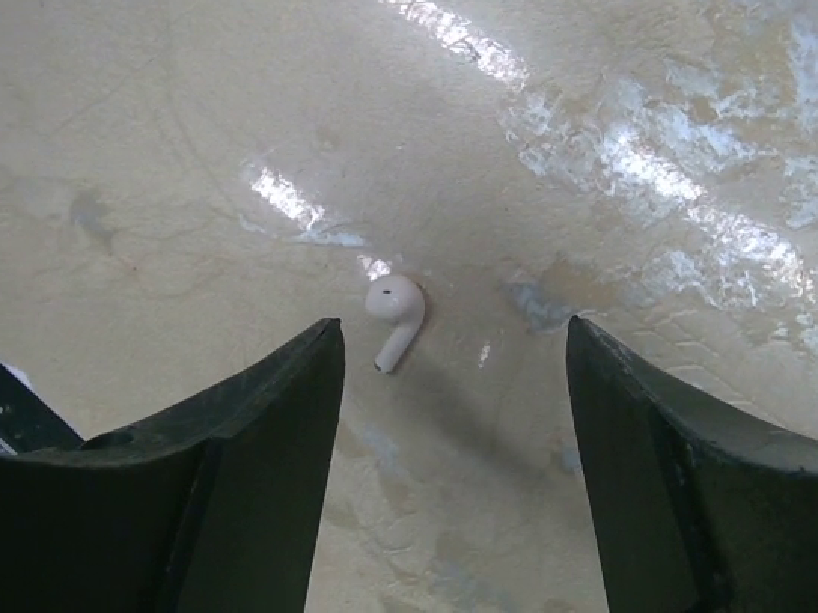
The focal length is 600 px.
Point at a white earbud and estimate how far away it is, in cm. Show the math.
Position in the image: (395, 300)
Endpoints: (390, 276), (403, 353)
Apparent size = √((403 - 390)² + (353 - 276)²) = 78 px
Physical size ≈ 2.5 cm
Distance = focal length × physical size / apparent size = 600 × 2.5 / 78 = 19.2 cm
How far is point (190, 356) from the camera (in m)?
0.205
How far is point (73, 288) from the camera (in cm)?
21.4
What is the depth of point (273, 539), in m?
0.094
